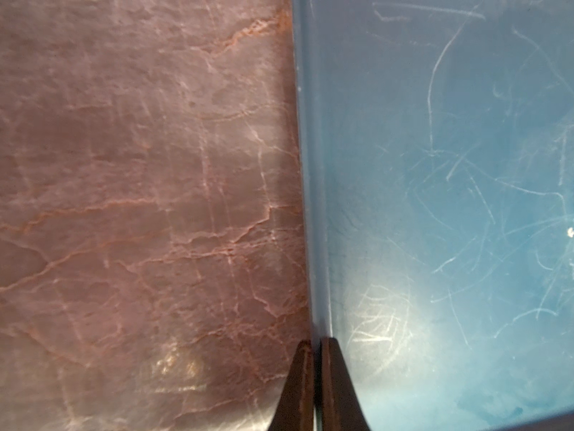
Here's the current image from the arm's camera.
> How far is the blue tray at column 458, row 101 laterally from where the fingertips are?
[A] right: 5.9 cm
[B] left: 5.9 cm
A
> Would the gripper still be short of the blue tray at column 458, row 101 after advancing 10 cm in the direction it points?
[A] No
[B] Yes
A
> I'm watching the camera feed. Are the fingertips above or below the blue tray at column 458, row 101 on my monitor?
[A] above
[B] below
B
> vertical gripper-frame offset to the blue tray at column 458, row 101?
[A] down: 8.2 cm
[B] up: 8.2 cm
B
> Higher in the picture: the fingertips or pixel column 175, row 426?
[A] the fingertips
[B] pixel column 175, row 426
A
